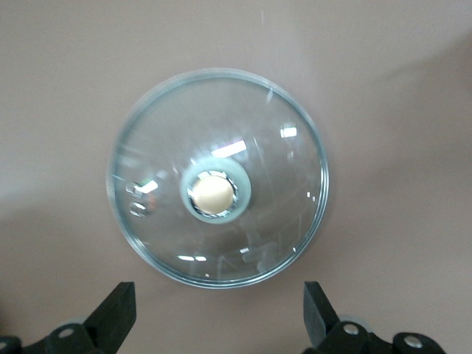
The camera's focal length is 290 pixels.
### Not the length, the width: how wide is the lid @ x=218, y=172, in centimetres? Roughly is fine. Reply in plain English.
Edge to edge, the lid @ x=218, y=172 spans 24 cm.

